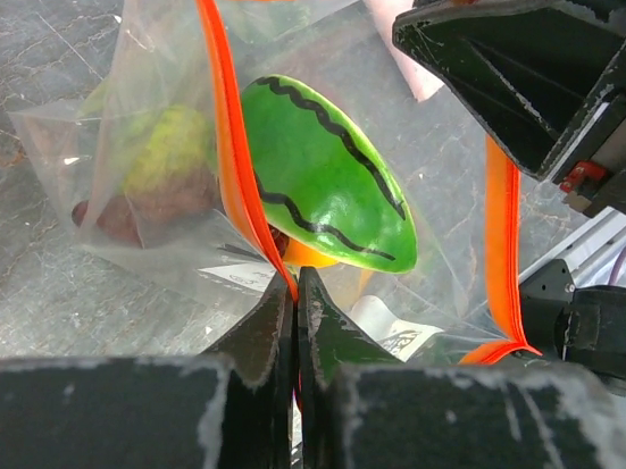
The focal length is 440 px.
Would you say the spot at pixel column 89, row 183 lies more than 20 inches from where the camera is? True or false?
false

what depth is the spot at pixel column 150, row 211 at
I need it in inches. No need to be exact. Digits only.
13

Judging by depth only, is the spot at pixel column 353, row 32 nearer to the viewer than the spot at pixel column 594, row 174? True or false?
false

Compute the depth of the spot at pixel column 65, row 241 in camera coordinates. I need it in inches. No need to be exact. Digits only.
12

What's the distance to the spot at pixel column 247, row 282 from the camera position? I need it in inches. No need to be exact. Digits only.
14

What's the as-the-crow-flies distance from the spot at pixel column 150, row 211 to the spot at pixel column 247, row 282? I need it in inches. No need to be exact. Digits only.
4

